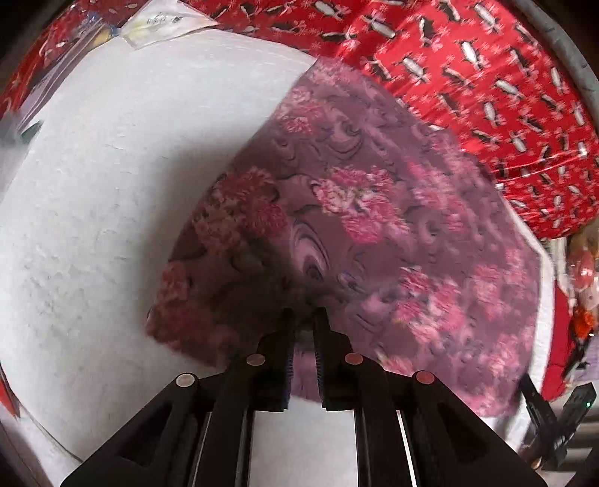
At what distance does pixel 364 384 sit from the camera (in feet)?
0.210

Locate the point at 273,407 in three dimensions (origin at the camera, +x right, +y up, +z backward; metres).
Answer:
(-0.009, -0.054, -0.064)

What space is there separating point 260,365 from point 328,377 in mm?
26

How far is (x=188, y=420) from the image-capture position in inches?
1.90

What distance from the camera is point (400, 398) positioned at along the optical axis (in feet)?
0.209

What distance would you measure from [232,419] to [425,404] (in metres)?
0.059

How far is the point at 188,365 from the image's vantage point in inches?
4.23

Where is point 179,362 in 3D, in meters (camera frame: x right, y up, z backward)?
(-0.068, -0.066, -0.106)

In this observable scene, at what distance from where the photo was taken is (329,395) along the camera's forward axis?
0.068 meters

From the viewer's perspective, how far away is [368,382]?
6.5 cm

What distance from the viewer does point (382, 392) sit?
0.194 ft

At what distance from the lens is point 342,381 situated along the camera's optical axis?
2.90 inches

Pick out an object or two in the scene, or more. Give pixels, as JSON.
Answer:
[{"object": "purple floral cloth", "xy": [374, 232]}]
